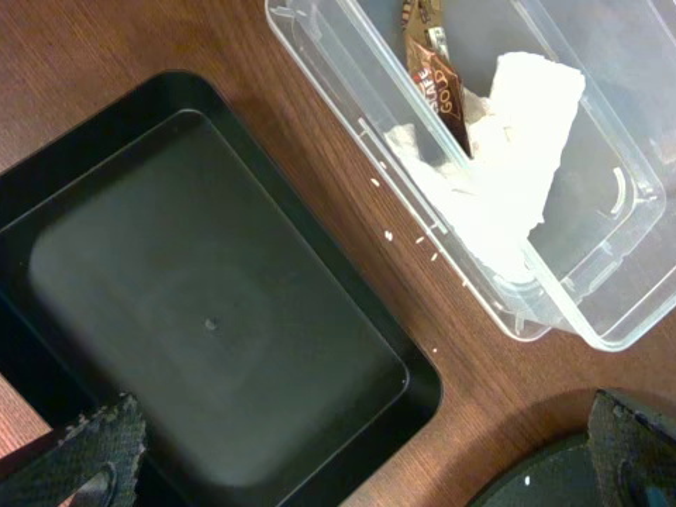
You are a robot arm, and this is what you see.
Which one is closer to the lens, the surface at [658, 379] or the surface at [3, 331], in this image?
the surface at [3, 331]
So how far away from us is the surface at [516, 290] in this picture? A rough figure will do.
34 cm
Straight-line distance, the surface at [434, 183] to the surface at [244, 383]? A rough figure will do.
19 cm
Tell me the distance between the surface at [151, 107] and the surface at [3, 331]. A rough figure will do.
16 cm
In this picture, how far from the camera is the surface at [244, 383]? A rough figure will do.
32 cm
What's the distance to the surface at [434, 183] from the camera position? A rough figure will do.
32 cm
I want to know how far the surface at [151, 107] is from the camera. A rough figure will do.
30 cm
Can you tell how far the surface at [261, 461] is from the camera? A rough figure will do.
31 cm
